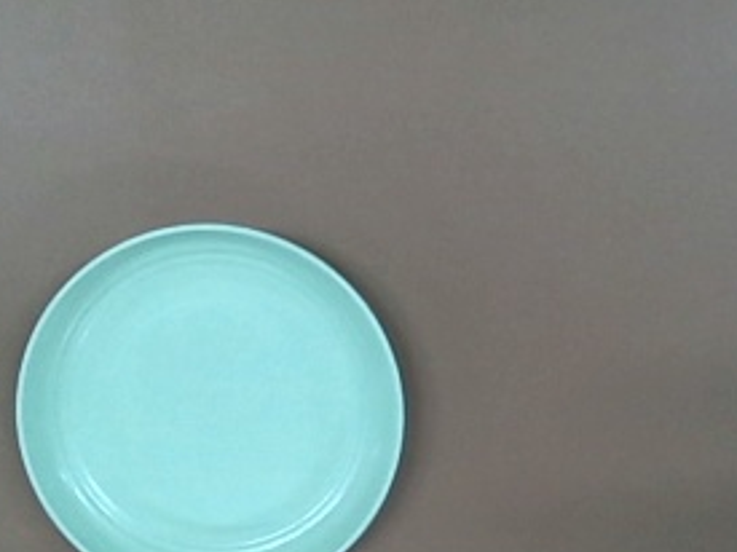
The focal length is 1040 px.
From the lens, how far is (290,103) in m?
0.536

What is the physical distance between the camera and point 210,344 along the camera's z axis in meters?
0.544

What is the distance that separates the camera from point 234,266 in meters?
0.536

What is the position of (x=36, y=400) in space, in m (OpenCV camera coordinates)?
(-0.172, 0.065, 0.530)

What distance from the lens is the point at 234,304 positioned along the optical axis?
541mm

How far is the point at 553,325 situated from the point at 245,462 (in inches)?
7.05

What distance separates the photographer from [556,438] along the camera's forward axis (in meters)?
0.554

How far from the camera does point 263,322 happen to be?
54.2 cm

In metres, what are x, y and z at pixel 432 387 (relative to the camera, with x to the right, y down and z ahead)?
(0.034, 0.060, 0.551)

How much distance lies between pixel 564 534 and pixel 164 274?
0.838 ft

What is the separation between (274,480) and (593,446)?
172 millimetres

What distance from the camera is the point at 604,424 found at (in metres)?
0.553

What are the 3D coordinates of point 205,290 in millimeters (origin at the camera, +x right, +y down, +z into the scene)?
(-85, 8, 540)

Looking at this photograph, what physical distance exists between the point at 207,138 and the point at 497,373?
195 millimetres

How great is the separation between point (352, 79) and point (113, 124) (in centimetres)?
12.5

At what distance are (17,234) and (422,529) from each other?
0.267 meters

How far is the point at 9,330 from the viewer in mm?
548

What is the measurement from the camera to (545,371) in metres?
0.550
